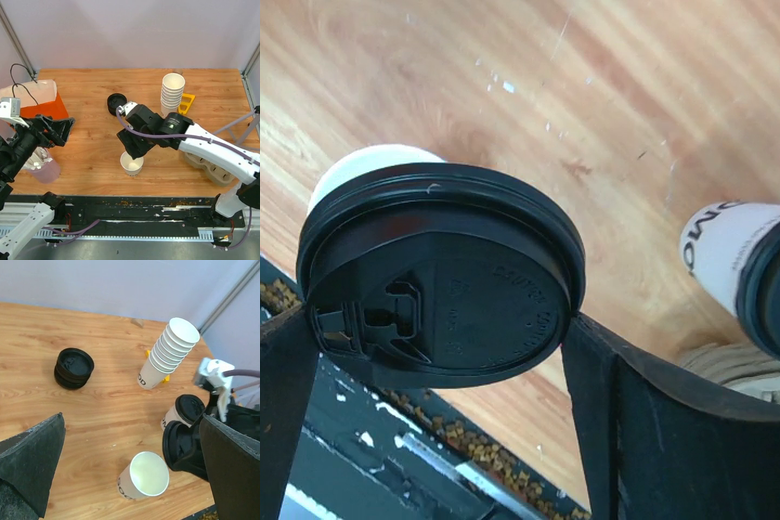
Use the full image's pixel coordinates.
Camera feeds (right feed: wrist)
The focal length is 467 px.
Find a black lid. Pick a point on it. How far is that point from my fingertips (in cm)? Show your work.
Where the fingertips would meet: at (439, 313), depth ≈ 14.9 cm
Black lid: at (441, 270), depth ≈ 11.7 cm
Ahead = object depth − fingertip depth = 11.7 − 14.9 = -3.2 cm
Right of the fingertips ≈ 0.2 cm
Down from the fingertips ≈ -1.5 cm
Distance = √(ahead² + right² + down²) = √((-3.2)² + 0.2² + (-1.5)²) = 3.5 cm
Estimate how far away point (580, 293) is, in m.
0.131
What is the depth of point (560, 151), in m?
0.329
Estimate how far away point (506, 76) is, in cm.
31.6
